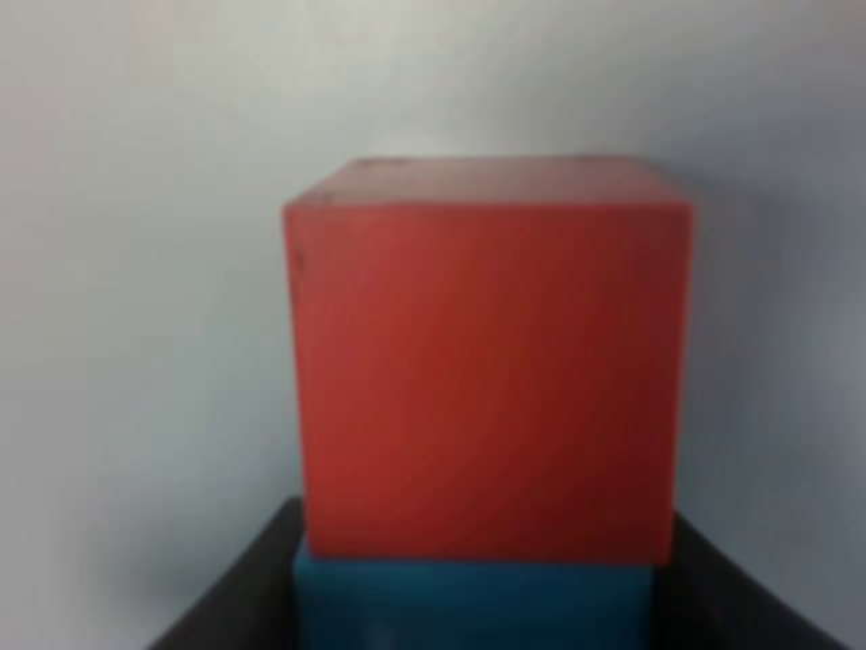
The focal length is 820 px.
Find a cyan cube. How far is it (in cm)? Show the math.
Pixel: (474, 604)
Edge pixels: (295, 595), (651, 595)
Size in pixels = 651 - 295 = 356 px
Actual size ≈ 4.7 cm
Distance = focal length × actual size / size in pixels = 820 × 4.7 / 356 = 10.8 cm
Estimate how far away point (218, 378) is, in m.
0.136
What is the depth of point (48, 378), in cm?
13.6
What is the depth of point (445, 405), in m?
0.102
